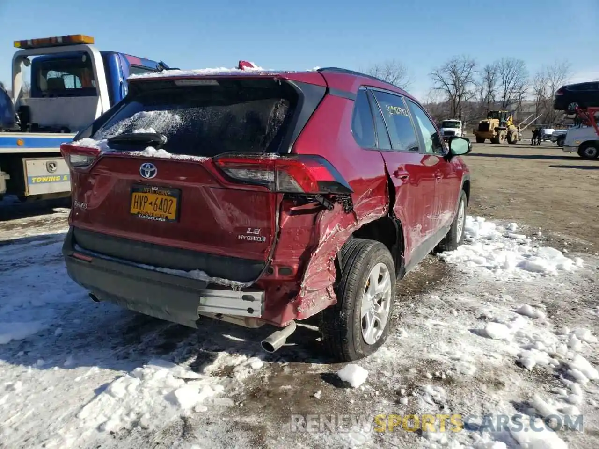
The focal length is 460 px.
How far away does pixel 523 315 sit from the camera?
388 cm

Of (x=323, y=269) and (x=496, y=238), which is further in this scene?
(x=496, y=238)

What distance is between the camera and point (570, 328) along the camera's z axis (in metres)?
3.62

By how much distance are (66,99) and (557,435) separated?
791 centimetres

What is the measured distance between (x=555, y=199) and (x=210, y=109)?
9.82m

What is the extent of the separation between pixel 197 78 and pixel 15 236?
475 cm

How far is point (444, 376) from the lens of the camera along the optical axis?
9.51 ft

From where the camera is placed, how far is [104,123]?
3205mm

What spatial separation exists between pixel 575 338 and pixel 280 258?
2437mm

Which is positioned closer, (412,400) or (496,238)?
(412,400)

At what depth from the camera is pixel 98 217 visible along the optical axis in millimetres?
2902

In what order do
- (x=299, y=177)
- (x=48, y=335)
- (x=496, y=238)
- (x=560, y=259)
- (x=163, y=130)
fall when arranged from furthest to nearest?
(x=496, y=238), (x=560, y=259), (x=48, y=335), (x=163, y=130), (x=299, y=177)

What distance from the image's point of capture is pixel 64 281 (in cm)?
438

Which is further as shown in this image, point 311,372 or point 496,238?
point 496,238

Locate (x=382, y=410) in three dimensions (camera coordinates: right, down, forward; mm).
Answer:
(461, 1040, 2553)

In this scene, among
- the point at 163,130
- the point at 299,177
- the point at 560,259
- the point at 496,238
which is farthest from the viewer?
the point at 496,238

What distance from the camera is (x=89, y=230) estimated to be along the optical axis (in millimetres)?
2953

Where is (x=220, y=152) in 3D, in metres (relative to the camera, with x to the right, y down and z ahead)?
(-0.43, -0.40, 2.52)

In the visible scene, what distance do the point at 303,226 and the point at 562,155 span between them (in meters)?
29.7

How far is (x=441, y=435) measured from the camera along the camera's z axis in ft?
7.70

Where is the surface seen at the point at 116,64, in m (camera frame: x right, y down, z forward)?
(-2.88, -2.53, 7.22)

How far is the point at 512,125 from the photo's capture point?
4331cm

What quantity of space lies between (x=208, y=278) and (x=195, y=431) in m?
0.78
